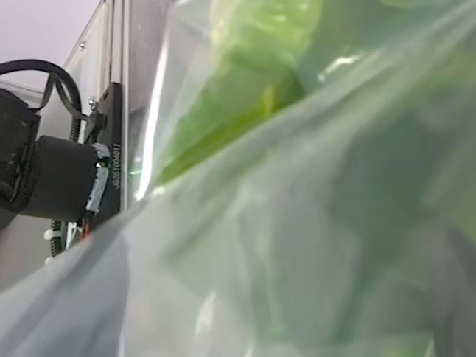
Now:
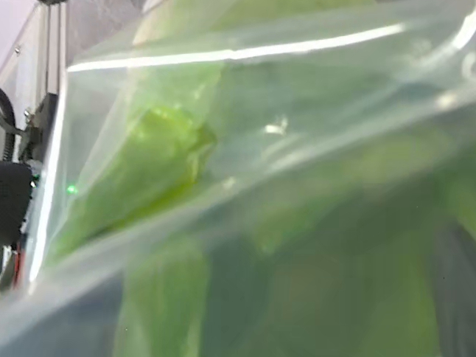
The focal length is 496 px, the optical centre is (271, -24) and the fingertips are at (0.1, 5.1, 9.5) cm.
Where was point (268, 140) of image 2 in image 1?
[342, 69]
